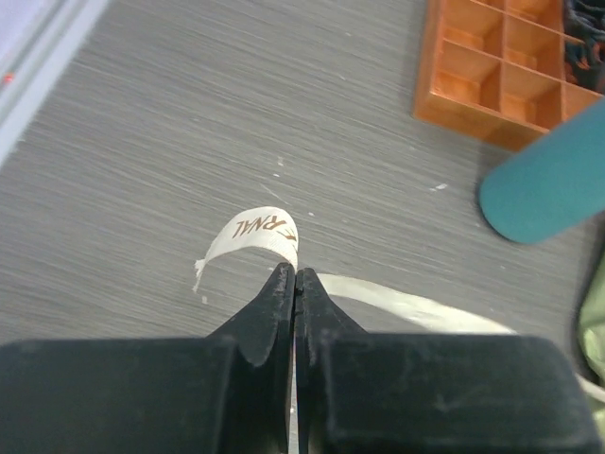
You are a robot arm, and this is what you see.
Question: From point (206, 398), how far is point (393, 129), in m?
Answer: 0.488

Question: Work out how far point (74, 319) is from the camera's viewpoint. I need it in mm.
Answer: 347

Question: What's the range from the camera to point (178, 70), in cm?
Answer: 45.3

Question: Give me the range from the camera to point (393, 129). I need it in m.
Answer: 0.488

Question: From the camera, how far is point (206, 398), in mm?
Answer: 33

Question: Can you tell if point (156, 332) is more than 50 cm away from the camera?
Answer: No.

